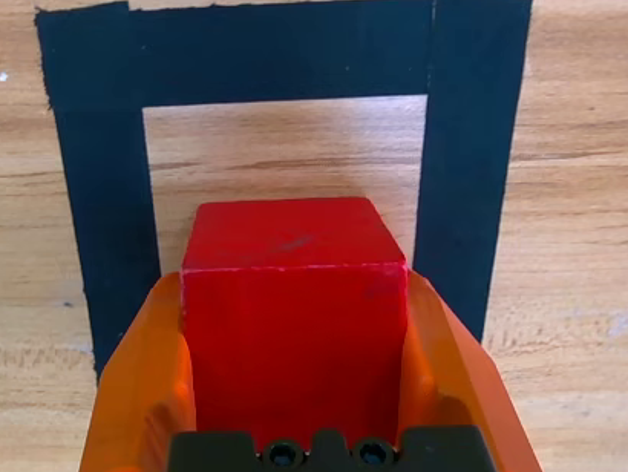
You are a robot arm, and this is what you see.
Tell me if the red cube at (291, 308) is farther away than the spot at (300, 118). no
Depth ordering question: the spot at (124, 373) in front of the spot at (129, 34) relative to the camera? yes
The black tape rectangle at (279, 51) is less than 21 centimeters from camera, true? yes
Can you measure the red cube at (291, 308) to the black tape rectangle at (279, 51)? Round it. Between the red cube at (291, 308) and the black tape rectangle at (279, 51), the distance is 6 centimeters.
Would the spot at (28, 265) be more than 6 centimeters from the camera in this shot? yes
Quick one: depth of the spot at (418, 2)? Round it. The camera is separated from the spot at (418, 2) by 13 centimeters.
